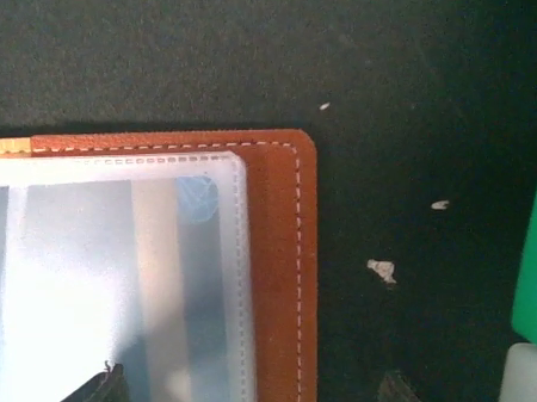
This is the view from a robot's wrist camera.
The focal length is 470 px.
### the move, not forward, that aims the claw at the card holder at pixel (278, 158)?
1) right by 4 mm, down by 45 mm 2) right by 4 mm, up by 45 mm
2)

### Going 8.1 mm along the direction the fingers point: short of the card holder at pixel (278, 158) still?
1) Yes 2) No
1)

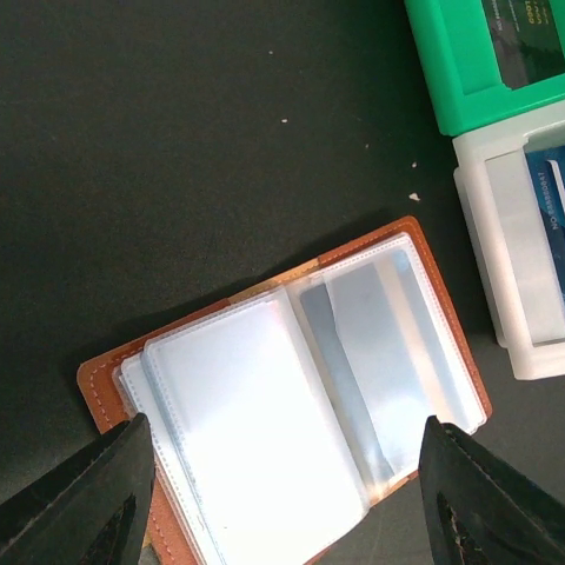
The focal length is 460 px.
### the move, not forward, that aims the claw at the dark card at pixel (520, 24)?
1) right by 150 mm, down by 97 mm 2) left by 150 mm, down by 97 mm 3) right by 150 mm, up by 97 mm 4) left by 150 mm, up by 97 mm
3)

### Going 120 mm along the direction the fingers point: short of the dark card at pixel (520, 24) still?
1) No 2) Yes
2)

